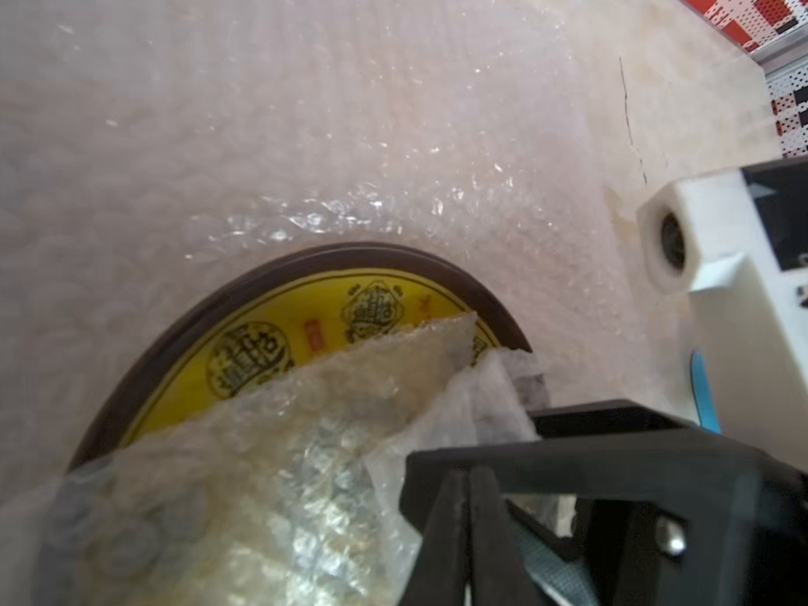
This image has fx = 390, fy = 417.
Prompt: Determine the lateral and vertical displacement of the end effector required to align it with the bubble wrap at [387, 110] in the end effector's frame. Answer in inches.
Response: It's 1.2 in left and 2.8 in up.

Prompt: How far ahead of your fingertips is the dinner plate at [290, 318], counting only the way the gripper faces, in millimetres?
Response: 40 mm ahead.

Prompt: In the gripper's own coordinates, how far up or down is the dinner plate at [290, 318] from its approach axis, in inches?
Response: It's 0.8 in up in the gripper's frame.

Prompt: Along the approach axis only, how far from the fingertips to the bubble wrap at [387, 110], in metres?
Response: 0.110 m ahead.

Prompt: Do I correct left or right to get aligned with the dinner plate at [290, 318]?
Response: Confirmed: left.

